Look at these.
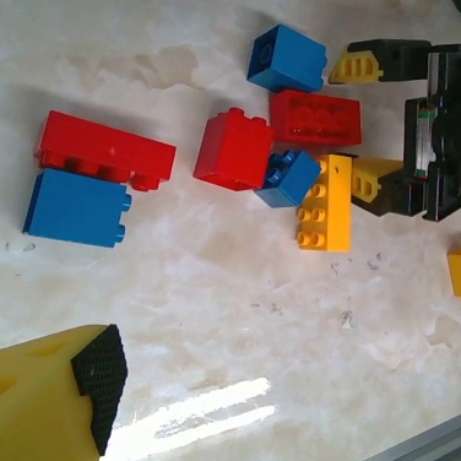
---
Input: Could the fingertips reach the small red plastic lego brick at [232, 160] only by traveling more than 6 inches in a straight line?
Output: yes
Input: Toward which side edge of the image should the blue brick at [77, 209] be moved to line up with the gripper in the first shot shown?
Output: right
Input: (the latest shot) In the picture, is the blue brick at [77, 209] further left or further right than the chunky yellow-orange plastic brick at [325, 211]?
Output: left
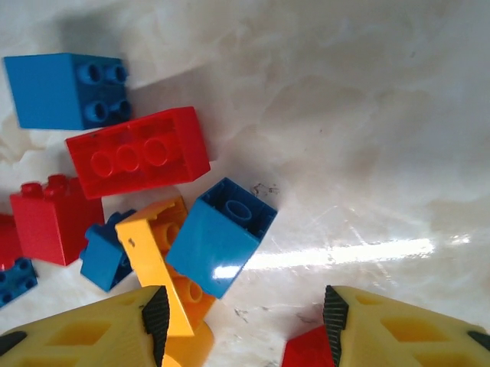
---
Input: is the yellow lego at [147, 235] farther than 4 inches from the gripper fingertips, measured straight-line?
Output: no
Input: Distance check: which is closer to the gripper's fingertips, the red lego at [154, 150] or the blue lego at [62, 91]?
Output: the red lego
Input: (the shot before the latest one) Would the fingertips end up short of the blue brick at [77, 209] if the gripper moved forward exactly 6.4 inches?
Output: no
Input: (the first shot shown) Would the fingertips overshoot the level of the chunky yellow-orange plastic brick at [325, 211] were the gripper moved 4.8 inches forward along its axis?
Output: no
